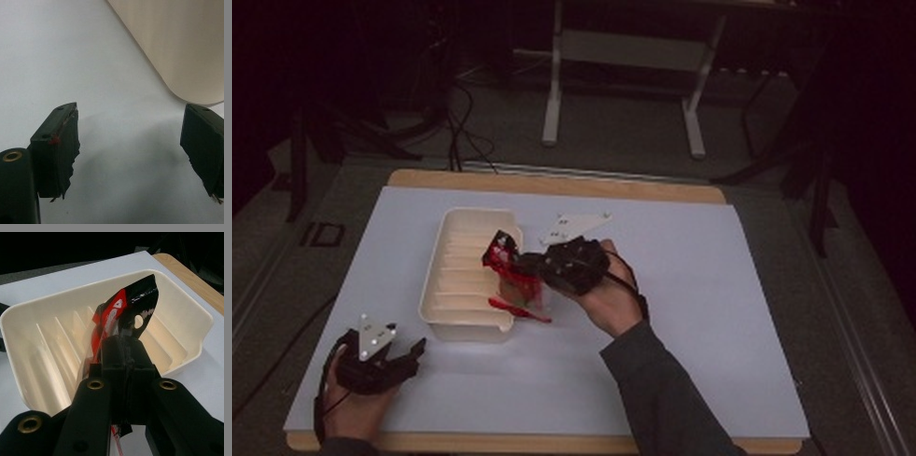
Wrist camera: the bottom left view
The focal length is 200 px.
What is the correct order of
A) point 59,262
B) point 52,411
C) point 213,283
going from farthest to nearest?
point 213,283 > point 59,262 > point 52,411

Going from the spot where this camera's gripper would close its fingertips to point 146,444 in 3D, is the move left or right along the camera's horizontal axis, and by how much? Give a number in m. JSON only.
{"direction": "right", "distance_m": 0.040}

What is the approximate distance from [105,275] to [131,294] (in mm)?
331

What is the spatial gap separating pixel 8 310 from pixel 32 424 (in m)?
0.206

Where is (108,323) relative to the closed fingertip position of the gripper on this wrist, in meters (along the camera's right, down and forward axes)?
(-0.004, -0.020, 0.017)

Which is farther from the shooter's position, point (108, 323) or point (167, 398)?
point (108, 323)

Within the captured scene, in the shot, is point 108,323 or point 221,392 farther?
point 221,392

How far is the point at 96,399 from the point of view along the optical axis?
0.066 meters

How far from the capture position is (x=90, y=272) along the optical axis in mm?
438

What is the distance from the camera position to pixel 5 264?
1.117 m

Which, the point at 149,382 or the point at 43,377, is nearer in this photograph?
the point at 149,382

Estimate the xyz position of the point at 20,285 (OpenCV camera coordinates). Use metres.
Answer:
(-0.183, -0.116, 0.392)

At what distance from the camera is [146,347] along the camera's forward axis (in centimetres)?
28.2

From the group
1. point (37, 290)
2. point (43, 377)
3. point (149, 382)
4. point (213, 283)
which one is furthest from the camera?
point (213, 283)

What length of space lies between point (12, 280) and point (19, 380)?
45.05 inches

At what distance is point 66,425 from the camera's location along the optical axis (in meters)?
0.054

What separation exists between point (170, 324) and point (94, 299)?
121 mm

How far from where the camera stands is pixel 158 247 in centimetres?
135.9

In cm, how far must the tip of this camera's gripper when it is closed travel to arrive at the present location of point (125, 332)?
2.6

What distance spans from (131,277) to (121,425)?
250 millimetres

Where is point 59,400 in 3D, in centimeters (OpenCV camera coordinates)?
(-7.0, 7.4, 26.3)

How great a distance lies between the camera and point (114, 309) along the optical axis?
13.0 centimetres

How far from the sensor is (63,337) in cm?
29.5

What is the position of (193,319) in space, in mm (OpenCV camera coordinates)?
(108, -33, 278)

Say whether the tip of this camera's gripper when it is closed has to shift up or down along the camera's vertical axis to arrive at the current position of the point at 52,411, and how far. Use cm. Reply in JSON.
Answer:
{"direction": "down", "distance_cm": 7.9}

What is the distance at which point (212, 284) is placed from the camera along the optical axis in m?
1.458
